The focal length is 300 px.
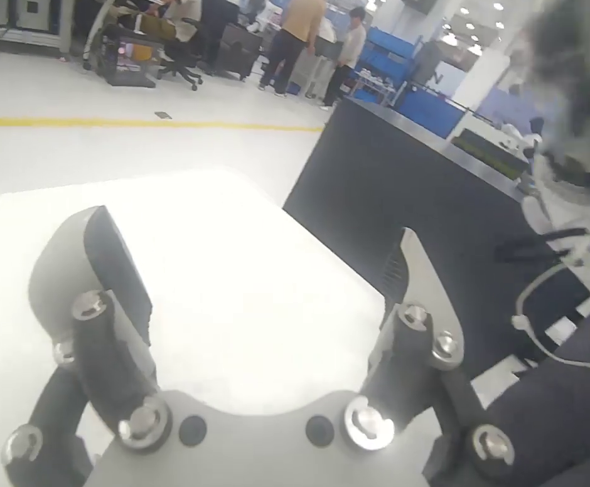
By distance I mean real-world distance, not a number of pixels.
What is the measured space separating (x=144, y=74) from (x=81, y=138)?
1405mm

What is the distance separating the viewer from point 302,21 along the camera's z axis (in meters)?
3.84

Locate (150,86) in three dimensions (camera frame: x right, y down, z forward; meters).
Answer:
(-1.473, -1.610, 2.814)

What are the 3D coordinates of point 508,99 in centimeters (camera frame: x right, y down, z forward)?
(366.6, -246.7, 521.7)

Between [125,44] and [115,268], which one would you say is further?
[125,44]

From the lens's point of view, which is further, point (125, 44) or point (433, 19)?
point (433, 19)

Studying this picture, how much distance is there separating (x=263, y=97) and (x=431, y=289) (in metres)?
4.82

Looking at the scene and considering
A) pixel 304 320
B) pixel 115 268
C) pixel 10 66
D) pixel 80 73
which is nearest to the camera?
pixel 115 268

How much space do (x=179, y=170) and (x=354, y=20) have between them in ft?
13.91

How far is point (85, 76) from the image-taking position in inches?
92.24

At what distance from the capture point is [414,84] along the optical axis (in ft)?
17.51

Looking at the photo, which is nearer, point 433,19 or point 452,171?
point 452,171

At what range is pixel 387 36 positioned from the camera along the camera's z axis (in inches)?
195.69

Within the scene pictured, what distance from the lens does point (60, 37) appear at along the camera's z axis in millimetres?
2221

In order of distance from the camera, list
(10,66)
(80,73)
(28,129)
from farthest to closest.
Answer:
(80,73) → (10,66) → (28,129)

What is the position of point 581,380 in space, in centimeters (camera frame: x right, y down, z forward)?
(54.7, 26.2, 59.6)

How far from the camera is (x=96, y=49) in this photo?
2343 mm

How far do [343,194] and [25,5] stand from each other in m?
3.03

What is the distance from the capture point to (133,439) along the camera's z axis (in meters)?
0.06

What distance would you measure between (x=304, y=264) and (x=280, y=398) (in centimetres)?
26.8

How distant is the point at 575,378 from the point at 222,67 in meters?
4.59

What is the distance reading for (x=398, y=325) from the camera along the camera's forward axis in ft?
0.27

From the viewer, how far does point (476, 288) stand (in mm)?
788
